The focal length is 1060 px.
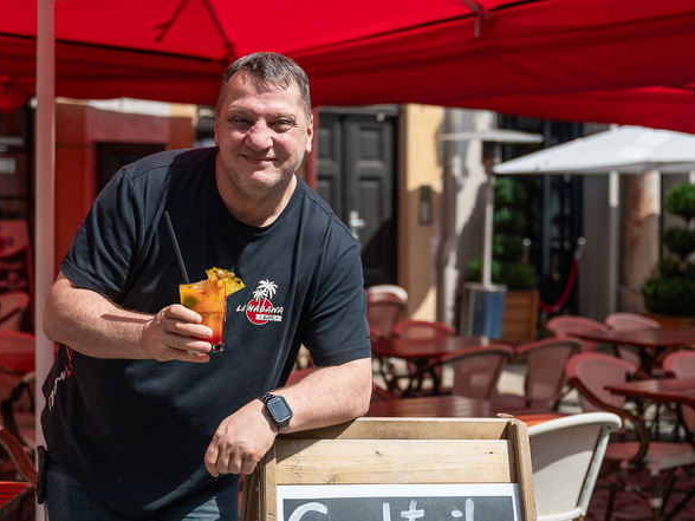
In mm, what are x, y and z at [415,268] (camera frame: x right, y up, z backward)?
(822, -100, -12864)

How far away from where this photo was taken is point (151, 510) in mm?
2497

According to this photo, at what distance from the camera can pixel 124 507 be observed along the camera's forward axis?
251 cm

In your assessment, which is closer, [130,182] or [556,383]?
[130,182]

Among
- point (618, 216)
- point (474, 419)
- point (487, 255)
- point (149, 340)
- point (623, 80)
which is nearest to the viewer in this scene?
point (149, 340)

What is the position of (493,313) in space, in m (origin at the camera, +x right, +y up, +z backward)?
(1.70, -0.62, -12.37)

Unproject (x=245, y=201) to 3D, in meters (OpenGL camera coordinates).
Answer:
(-0.23, 0.14, -2.43)

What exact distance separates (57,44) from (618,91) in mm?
3164

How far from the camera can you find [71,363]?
2.57 metres

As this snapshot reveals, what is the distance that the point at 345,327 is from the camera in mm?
2520

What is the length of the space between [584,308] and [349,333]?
42.1 ft

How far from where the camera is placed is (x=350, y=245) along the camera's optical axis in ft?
8.52

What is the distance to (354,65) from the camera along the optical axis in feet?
16.7

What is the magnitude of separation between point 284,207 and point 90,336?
21.9 inches

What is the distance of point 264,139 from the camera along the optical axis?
2335 millimetres

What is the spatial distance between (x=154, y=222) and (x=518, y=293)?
35.8 feet

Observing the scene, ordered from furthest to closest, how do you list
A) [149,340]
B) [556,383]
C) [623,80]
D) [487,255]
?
[487,255] → [556,383] → [623,80] → [149,340]

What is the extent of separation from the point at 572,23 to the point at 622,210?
11.1 m

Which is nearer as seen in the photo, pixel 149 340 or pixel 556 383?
pixel 149 340

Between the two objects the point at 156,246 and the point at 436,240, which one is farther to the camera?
the point at 436,240

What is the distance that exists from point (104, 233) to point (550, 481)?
2279 mm

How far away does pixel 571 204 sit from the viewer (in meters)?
14.8

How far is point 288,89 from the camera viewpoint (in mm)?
2368
